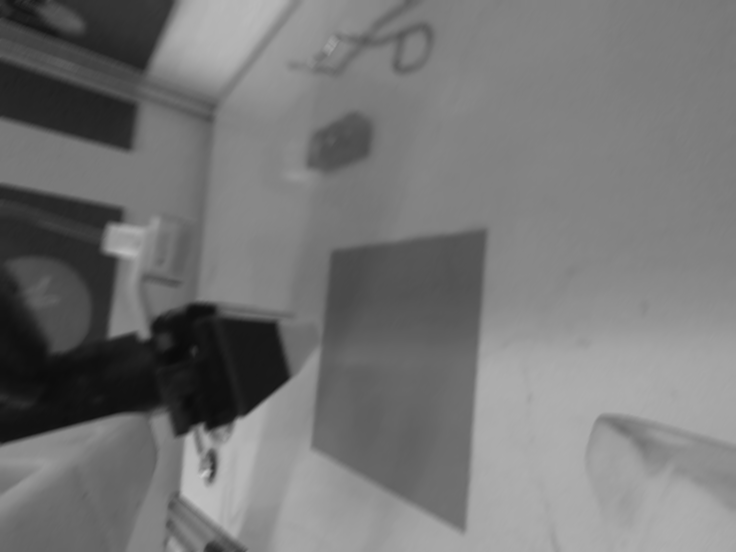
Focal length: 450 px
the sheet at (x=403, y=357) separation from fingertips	0.26 meters.
